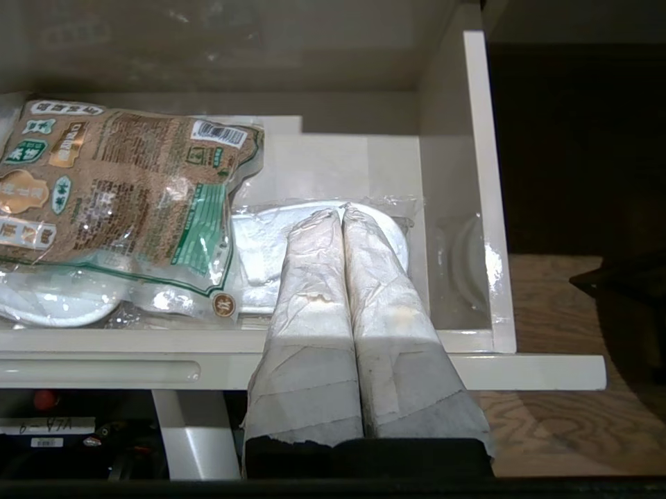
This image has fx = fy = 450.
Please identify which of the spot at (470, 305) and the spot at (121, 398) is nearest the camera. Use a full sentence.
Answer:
In this photo, of the spot at (470, 305) and the spot at (121, 398), the one closer to the camera is the spot at (470, 305).
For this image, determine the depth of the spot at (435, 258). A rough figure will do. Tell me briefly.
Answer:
The spot at (435, 258) sits 433 mm from the camera.
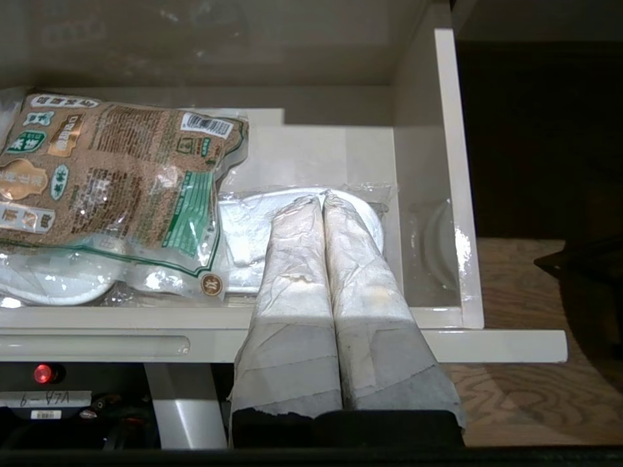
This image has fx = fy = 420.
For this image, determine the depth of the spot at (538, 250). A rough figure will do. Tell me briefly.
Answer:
The spot at (538, 250) sits 895 mm from the camera.
